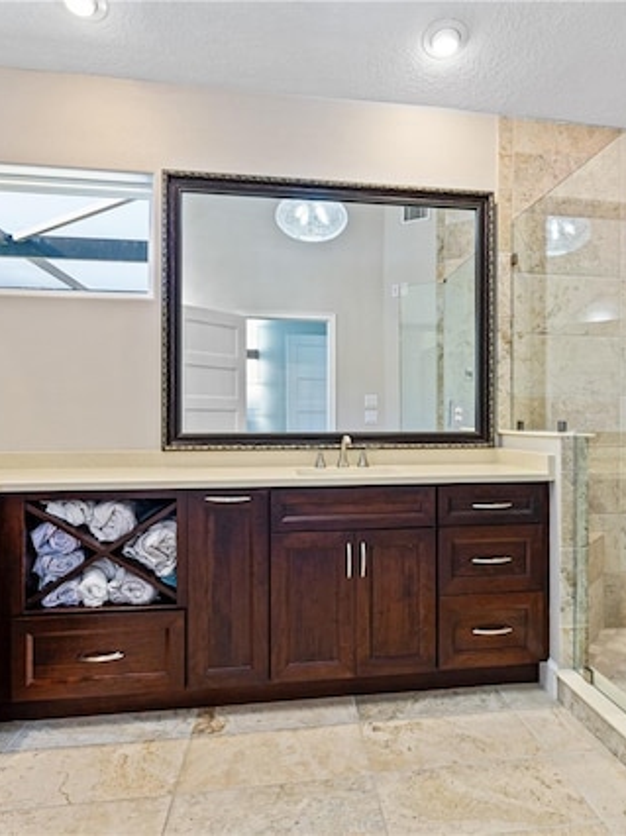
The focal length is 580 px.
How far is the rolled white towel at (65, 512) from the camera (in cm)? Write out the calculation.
Endpoints: (44, 511), (91, 511)
Physical size ≈ 17.3 cm
Size in pixels = 91 - 44 = 47 px
Distance = focal length × physical size / size in pixels = 580 × 17.3 / 47 = 213.5 cm
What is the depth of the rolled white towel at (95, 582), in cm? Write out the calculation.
Endpoints: (95, 562), (95, 608)
Physical size ≈ 16.8 cm
Size in pixels = 608 - 562 = 46 px
Distance = focal length × physical size / size in pixels = 580 × 16.8 / 46 = 211.8 cm
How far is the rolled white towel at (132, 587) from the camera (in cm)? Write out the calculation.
Endpoints: (106, 590), (156, 590)
Physical size ≈ 18.7 cm
Size in pixels = 156 - 106 = 50 px
Distance = focal length × physical size / size in pixels = 580 × 18.7 / 50 = 216.9 cm
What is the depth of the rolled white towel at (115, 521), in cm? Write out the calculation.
Endpoints: (87, 520), (137, 520)
Physical size ≈ 18.4 cm
Size in pixels = 137 - 87 = 50 px
Distance = focal length × physical size / size in pixels = 580 × 18.4 / 50 = 213.4 cm
